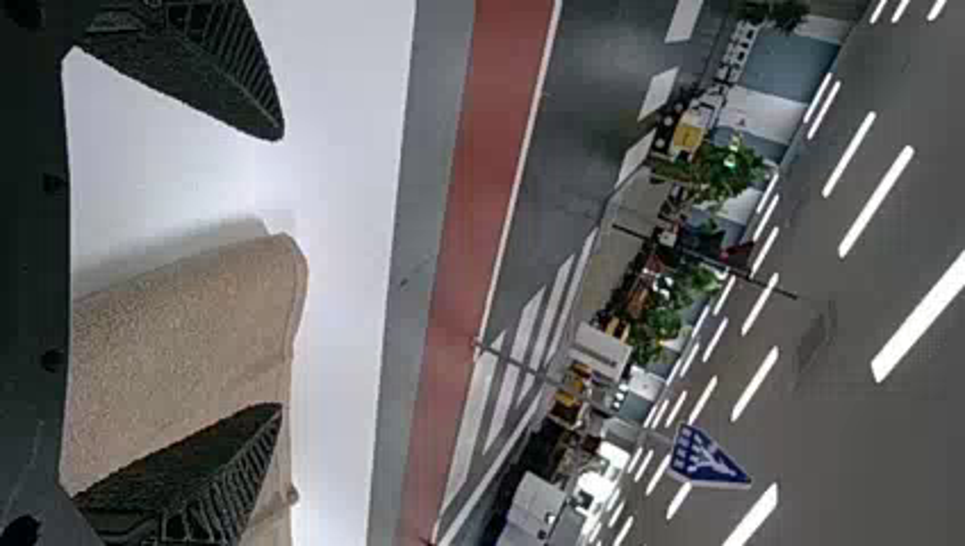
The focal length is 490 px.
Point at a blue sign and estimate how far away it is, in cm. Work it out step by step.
Position in the image: (704, 467)
Opposite edges: (674, 449), (747, 474)
Apparent size = sqrt((747 - 674)^2 + (474 - 449)^2) = 77 px
Physical size ≈ 45.4 cm
Distance from the camera = focal length * physical size / apparent size = 490 * 45.4 / 77 = 288.9 cm
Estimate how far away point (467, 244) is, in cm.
289.5
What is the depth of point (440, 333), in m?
3.067
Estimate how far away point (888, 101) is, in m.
6.392
